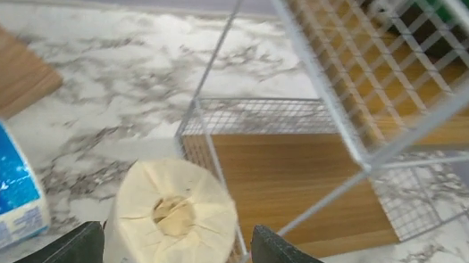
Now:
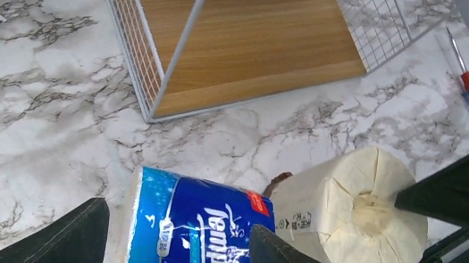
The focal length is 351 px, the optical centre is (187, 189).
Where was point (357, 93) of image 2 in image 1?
[393, 258]
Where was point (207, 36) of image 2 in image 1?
[265, 205]
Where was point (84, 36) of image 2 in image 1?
hidden
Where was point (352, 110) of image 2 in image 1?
out of view
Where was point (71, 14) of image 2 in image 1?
hidden
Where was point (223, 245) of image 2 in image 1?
out of view
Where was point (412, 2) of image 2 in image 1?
[427, 179]
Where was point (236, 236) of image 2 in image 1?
out of view
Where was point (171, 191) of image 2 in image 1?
out of view
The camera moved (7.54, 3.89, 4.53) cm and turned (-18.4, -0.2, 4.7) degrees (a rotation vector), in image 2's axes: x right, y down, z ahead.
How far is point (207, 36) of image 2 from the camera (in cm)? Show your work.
In image 1: (265, 205)
Lens distortion: small
Corrected for the turn = (265, 205) rotated by (18.4, 0.2, -4.7) degrees = (266, 83)
Disparity in x = 266 − 207 = 59 px
Pixels from centre = 266 − 187 = 79 px
Depth = (focal length × move right − pixels from centre × move ahead) / disparity = (351 × 7.54 − 79 × 4.53) / 59 = (2646.54 − 357.87) / 59 = 2288.67 / 59 = 38.8 cm
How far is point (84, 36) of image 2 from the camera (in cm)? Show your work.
In image 1: hidden, so can't triangulate
Depth by eye ≈ 36.2 cm
